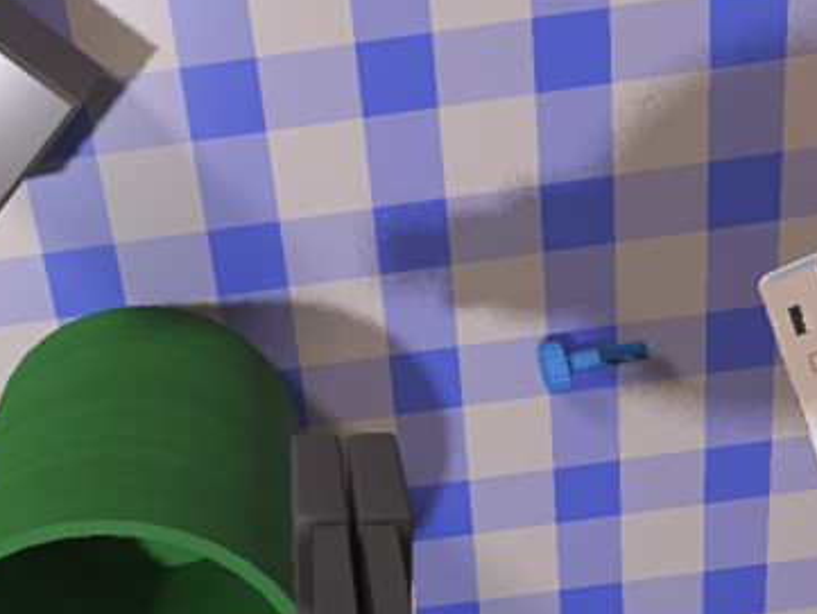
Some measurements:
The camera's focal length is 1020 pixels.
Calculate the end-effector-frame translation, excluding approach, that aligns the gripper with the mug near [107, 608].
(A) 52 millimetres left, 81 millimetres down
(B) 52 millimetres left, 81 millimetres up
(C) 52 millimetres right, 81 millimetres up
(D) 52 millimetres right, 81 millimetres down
A
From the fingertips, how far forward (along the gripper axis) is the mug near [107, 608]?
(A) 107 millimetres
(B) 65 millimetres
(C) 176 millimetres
B
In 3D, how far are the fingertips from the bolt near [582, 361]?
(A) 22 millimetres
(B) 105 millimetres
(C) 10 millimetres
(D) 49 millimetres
B
